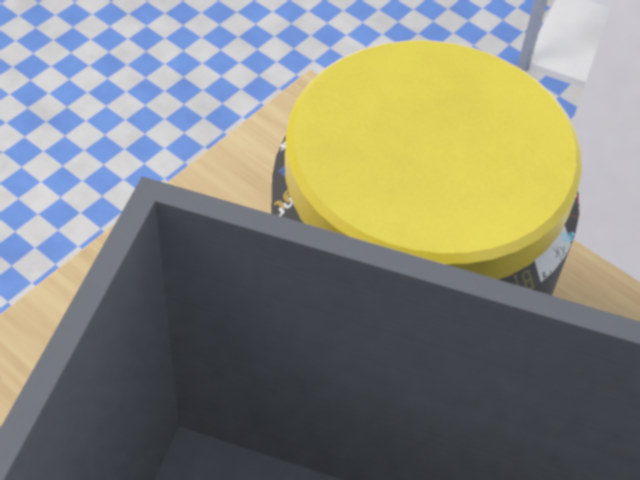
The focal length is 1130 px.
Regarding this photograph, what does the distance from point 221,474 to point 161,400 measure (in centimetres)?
3.8

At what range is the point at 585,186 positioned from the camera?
944 mm

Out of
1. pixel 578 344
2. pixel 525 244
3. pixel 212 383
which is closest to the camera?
pixel 578 344

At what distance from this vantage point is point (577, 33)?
1801 millimetres

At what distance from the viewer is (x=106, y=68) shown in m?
1.721

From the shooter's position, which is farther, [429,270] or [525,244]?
[525,244]

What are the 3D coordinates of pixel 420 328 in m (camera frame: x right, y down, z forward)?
(0.025, 0.022, 0.280)

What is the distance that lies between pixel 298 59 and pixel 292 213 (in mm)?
1465

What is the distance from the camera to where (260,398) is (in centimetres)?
33.5

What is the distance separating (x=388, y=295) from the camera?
27.4cm

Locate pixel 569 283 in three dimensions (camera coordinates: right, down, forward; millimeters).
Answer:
(91, 16, 414)

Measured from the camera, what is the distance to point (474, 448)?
318mm

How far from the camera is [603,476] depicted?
30.7 cm

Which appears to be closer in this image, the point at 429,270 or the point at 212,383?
the point at 429,270

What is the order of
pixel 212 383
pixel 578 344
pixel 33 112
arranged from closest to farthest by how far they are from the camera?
pixel 578 344, pixel 212 383, pixel 33 112

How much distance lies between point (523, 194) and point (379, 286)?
5.4 centimetres

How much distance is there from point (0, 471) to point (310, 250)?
0.284ft

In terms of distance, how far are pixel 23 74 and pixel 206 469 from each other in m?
1.443

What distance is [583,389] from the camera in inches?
10.95

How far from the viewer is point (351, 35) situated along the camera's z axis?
1.792 m

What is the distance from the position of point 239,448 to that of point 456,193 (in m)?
0.120

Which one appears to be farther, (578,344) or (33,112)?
(33,112)

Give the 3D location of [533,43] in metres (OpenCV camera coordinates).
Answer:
(0.324, -0.298, 1.716)
